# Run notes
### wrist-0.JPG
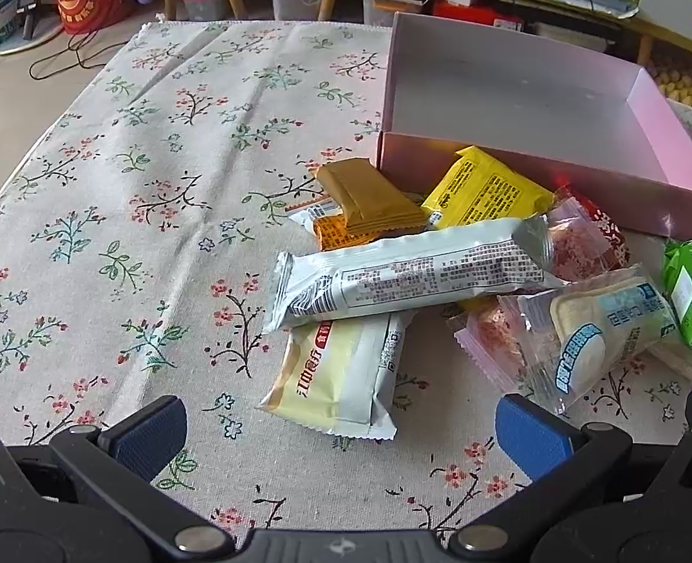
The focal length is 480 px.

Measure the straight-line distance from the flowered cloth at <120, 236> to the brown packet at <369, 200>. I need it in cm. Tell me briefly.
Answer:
15.5 cm
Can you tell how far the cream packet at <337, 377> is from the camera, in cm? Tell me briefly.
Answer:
Close to 20.7 cm.
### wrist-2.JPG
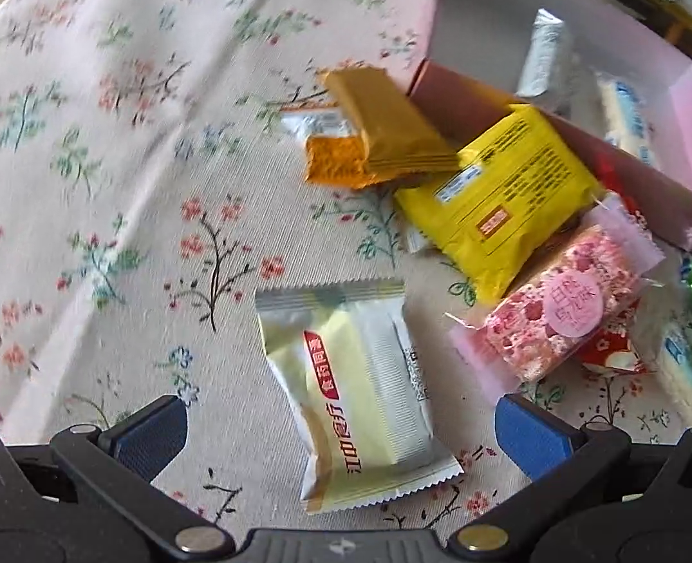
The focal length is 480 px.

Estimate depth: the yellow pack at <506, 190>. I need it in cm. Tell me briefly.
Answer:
Estimated at 19.1 cm.
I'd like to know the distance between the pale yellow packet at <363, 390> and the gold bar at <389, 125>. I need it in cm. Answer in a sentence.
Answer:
It comes to 11.1 cm.
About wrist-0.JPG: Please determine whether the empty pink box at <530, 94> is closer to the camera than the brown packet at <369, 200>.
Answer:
No
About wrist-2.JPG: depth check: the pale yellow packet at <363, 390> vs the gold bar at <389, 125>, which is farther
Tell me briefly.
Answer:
The gold bar.
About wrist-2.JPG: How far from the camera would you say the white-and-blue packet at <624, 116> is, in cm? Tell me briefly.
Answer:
Estimated at 27.1 cm.
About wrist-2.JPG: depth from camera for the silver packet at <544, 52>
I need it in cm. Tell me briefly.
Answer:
Close to 26.0 cm.
